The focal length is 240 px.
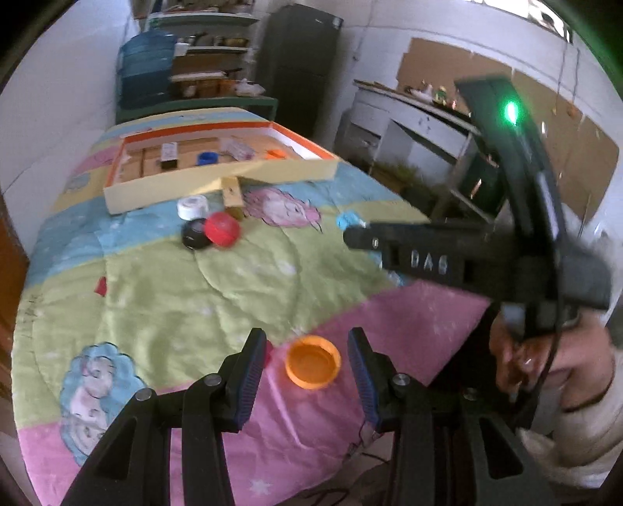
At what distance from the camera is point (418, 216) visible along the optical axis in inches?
12.30

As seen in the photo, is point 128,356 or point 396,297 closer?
point 128,356

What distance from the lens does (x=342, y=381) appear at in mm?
127

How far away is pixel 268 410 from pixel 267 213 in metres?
0.180

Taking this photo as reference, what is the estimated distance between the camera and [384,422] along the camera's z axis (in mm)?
62

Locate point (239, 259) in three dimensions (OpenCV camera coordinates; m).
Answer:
(-0.053, -0.010, 0.178)

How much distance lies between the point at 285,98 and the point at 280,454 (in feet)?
7.772

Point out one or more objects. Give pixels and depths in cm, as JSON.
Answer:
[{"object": "orange cap", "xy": [312, 362], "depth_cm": 12.8}]

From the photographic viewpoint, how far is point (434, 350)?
15.5 cm

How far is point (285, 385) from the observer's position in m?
0.121

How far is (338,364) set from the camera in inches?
4.97

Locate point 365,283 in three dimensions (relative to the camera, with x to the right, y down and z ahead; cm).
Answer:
(4.6, 0.9, 19.0)

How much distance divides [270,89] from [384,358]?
88.75 inches

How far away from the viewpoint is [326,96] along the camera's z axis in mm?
1949

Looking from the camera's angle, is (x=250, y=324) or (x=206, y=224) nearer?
(x=250, y=324)

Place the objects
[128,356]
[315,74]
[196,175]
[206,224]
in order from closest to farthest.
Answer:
1. [128,356]
2. [206,224]
3. [196,175]
4. [315,74]

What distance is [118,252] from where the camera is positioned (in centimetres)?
15.1

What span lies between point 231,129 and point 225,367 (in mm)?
446
